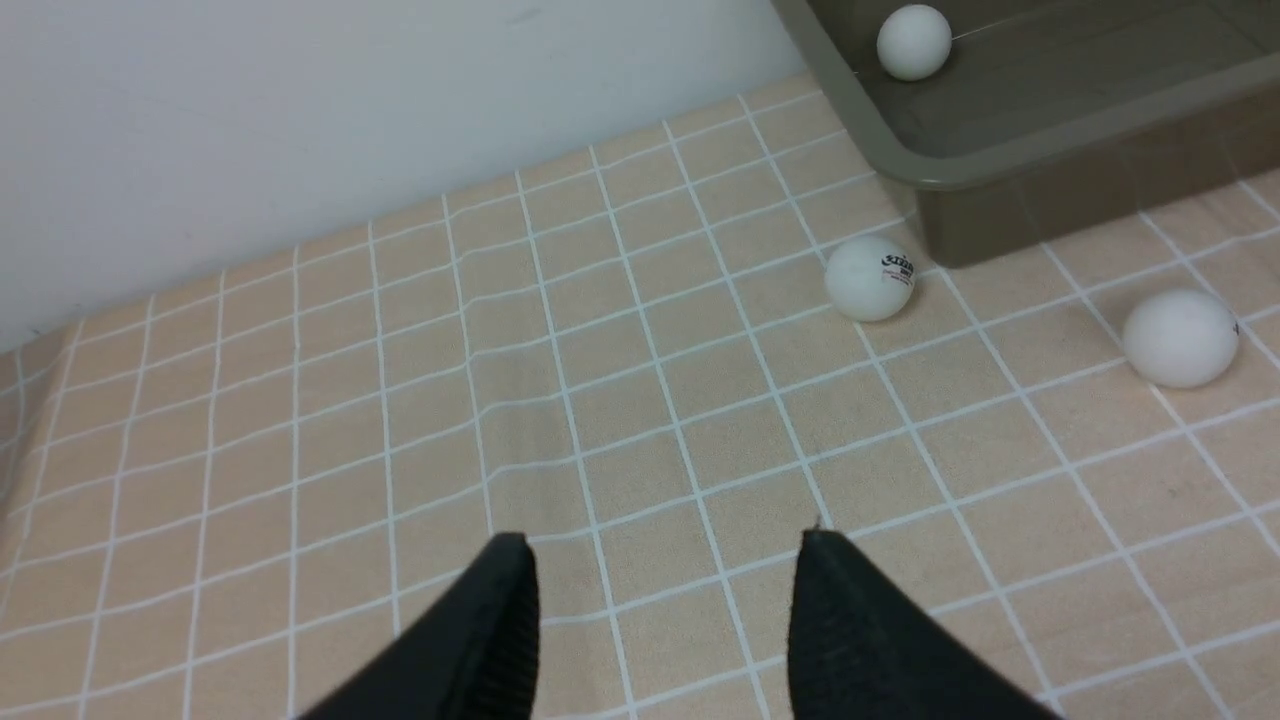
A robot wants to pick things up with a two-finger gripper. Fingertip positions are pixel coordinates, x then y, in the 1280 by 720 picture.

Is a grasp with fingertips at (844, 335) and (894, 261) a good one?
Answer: No

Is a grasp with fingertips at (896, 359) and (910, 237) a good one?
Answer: No

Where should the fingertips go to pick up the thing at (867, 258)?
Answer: [[813, 254], [898, 361]]

